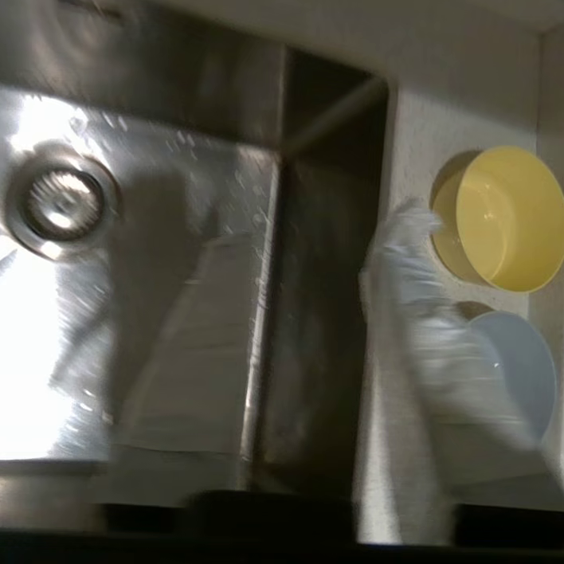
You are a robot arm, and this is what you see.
Q1. If the round drain strainer at (60, 192) were knocked straight sideways toward the farther of the photo's left and right edges, which edge would it head for, left or right?
A1. right

Q2. Which side should I shove the small round yellow plastic bowl at (500, 240) from, right or left, so it slides out of the frame across the more distant side edge?
A2. right

Q3. Does a leftward nudge carry the round drain strainer at (60, 192) toward the centre or away from the centre of the image?
A3. away from the centre

